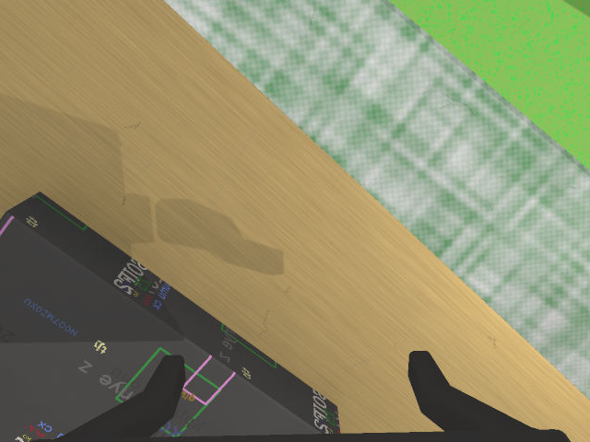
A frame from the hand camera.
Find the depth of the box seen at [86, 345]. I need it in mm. 192 millimeters
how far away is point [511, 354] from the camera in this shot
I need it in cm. 22.3 centimeters
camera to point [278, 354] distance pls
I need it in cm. 22.3 centimeters
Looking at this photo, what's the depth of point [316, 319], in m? 0.218 meters
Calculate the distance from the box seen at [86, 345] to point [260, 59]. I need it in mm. 116 millimeters
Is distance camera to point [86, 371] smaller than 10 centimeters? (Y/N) N
